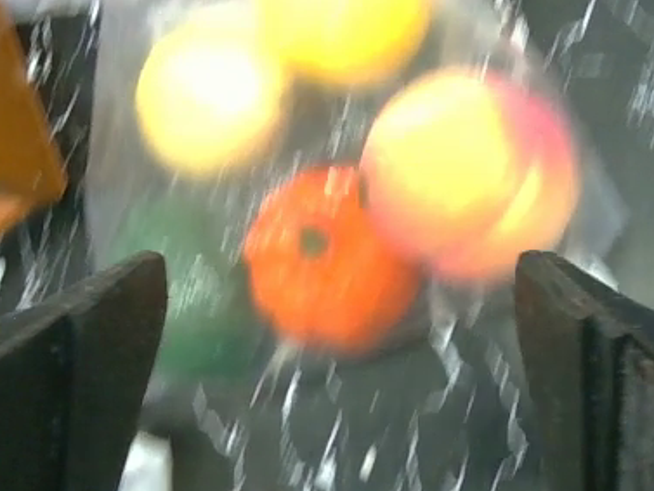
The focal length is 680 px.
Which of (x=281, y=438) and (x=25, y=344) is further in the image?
(x=281, y=438)

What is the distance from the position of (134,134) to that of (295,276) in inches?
4.39

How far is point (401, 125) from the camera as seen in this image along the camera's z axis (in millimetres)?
238

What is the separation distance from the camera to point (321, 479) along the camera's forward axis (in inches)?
12.33

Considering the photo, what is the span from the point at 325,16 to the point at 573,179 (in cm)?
11.9

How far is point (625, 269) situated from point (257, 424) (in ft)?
0.594

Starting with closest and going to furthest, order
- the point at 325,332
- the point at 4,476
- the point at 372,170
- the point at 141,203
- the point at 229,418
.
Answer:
1. the point at 4,476
2. the point at 372,170
3. the point at 325,332
4. the point at 141,203
5. the point at 229,418

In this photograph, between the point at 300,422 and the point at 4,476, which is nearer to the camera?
the point at 4,476

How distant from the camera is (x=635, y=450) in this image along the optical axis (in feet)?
0.278

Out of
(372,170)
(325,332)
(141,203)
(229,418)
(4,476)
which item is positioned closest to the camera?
(4,476)

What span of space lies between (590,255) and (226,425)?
18.8 cm

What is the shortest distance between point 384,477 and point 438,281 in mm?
89

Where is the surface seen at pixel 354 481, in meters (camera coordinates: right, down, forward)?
(0.013, 0.102, 0.306)

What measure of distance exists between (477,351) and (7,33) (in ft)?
1.246

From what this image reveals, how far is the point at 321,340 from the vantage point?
283 mm

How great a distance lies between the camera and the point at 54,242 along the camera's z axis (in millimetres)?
414

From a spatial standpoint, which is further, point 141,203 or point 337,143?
point 141,203

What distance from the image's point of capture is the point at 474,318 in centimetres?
29.5

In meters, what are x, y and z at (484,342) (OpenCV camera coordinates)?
(0.068, 0.041, 0.291)

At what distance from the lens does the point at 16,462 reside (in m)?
0.087

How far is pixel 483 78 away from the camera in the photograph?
236 mm

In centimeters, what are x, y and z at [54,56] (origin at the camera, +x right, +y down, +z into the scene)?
(-17.7, -12.4, 44.8)

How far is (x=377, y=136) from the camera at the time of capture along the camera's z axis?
0.802 ft
